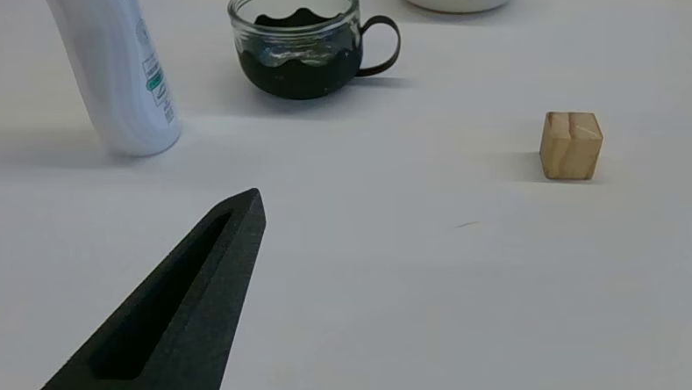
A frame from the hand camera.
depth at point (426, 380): 0.203 meters.
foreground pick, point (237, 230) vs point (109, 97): Point (237, 230).
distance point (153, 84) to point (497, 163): 0.183 meters.
